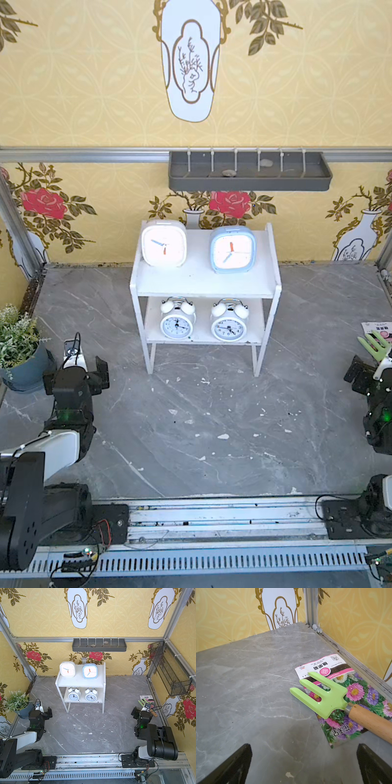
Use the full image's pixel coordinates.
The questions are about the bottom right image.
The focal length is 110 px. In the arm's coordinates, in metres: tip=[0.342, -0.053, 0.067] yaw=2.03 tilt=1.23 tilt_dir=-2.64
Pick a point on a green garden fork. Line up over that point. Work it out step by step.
Green garden fork: pixel (326, 695)
Going straight down, the gripper lands at: (308, 765)
Error right in the picture ≈ 0.039 m
Error up in the picture ≈ 0.100 m
Picture right, in the arm's axes = (cos(yaw), sin(yaw)) = (cos(2.03), sin(2.03)) = (-0.443, 0.896)
Picture up, in the arm's axes = (-sin(yaw), cos(yaw)) = (-0.896, -0.443)
Move = error right · picture right + error up · picture up = 0.039 · (-0.443, 0.896) + 0.100 · (-0.896, -0.443) = (-0.107, -0.009) m
New position = tip + move = (0.342, -0.053) + (-0.107, -0.009) = (0.235, -0.062) m
Length of the move = √((-0.107)² + (-0.009)²) = 0.107 m
Lined up before the move (within 0.02 m)? 0.107 ≥ 0.02, so no
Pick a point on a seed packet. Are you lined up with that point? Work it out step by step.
Seed packet: pixel (367, 693)
Going straight down, the gripper lands at: (308, 765)
Error right in the picture ≈ 0.111 m
Error up in the picture ≈ 0.101 m
Picture right, in the arm's axes = (cos(yaw), sin(yaw)) = (cos(2.03), sin(2.03)) = (-0.443, 0.896)
Picture up, in the arm's axes = (-sin(yaw), cos(yaw)) = (-0.896, -0.443)
Move = error right · picture right + error up · picture up = 0.111 · (-0.443, 0.896) + 0.101 · (-0.896, -0.443) = (-0.140, 0.055) m
New position = tip + move = (0.342, -0.053) + (-0.140, 0.055) = (0.202, 0.002) m
Length of the move = √((-0.140)² + 0.055²) = 0.150 m
Lined up (within 0.02 m)? 0.150 ≥ 0.02, so no
